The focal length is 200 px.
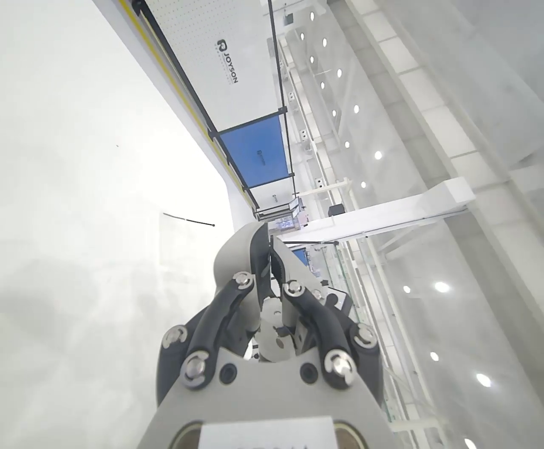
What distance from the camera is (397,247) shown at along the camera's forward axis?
12.522 feet

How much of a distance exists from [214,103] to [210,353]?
253.2 cm

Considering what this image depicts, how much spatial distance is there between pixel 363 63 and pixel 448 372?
555.7 centimetres

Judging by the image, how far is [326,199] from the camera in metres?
4.606

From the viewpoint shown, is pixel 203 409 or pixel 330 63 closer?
pixel 203 409

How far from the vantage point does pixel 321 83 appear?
477.5cm

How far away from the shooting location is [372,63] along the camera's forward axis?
3443 millimetres

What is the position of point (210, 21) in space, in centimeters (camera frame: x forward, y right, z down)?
(148.9, -46.0, -171.0)

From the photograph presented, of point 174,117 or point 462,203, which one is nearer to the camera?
point 174,117

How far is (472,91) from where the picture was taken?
2.122 metres

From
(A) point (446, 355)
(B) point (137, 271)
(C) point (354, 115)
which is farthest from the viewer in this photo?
(C) point (354, 115)

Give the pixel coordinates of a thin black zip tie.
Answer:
[199,222]

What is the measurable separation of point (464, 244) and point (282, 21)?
5.666m

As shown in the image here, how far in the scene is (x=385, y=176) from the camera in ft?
11.937

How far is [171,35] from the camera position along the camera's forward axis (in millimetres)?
1519

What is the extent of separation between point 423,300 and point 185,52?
4685mm

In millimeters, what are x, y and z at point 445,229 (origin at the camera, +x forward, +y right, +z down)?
(2812, 2614, -109)

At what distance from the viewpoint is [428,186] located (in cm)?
294.7
